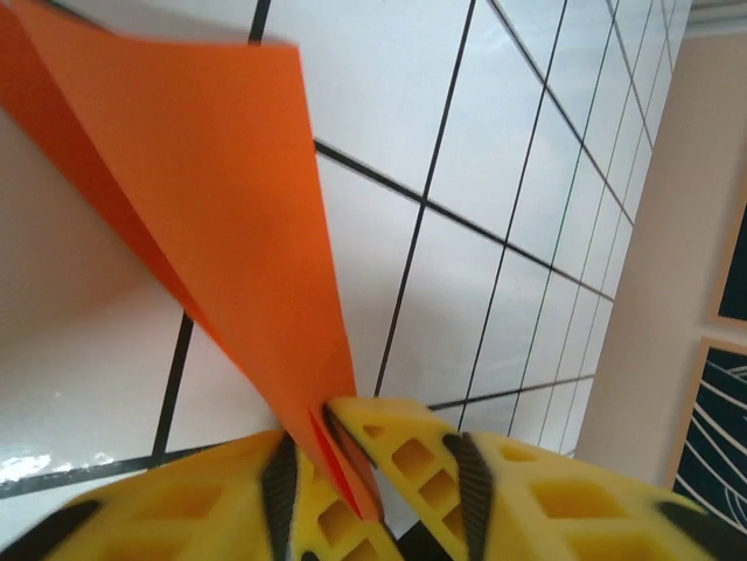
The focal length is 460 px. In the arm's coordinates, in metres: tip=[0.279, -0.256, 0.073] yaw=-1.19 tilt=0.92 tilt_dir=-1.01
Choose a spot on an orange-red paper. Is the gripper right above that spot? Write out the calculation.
Orange-red paper: at (182, 139)
Going straight down, the gripper lands at: (198, 360)
Error right in the picture ≈ 0.003 m
Error up in the picture ≈ 0.060 m
Picture right, in the arm's axes = (cos(yaw), sin(yaw)) = (cos(-1.19), sin(-1.19)) = (0.372, -0.928)
Picture up, in the arm's axes = (-sin(yaw), cos(yaw)) = (0.928, 0.372)
Move = error right × picture right + error up × picture up = 0.003 × (0.372, -0.928) + 0.060 × (0.928, 0.372) = (0.057, 0.020) m
Goal = tip + move = (0.279, -0.256) + (0.057, 0.020) = (0.336, -0.236) m
Distance to move = √(0.057² + 0.020²) = 0.060 m
Lined up (within 0.02 m)? 0.060 ≥ 0.02, so no
